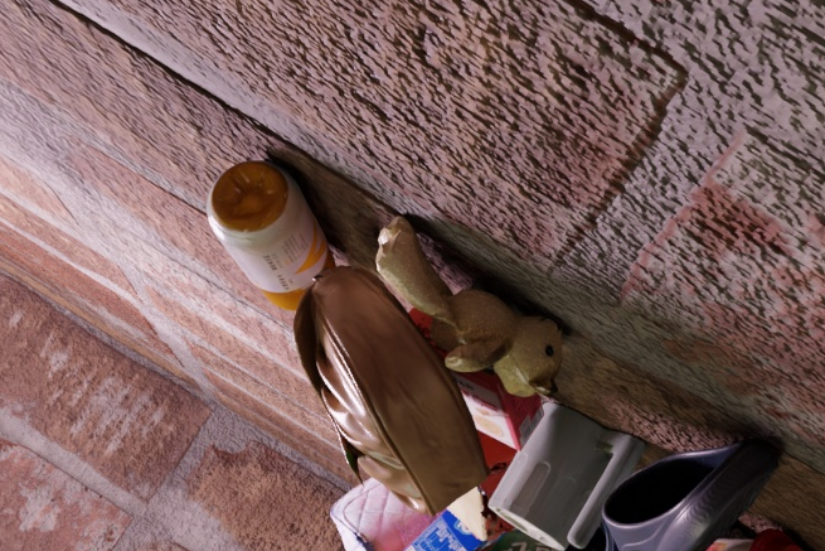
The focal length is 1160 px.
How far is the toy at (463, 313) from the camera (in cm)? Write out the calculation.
Edge pixels: (375, 257), (554, 380)
Real span ≈ 14.6 cm
Span in pixels = √((554 - 375)² + (380 - 257)²) = 217 px
Depth = focal length × real span / span in pixels = 1160 × 14.6 / 217 = 78.0 cm
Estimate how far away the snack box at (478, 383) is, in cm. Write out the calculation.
Edge pixels: (408, 312), (541, 406)
Real span ≈ 13.4 cm
Span in pixels = √((541 - 408)² + (406 - 312)²) = 163 px
Depth = focal length × real span / span in pixels = 1160 × 13.4 / 163 = 95.4 cm
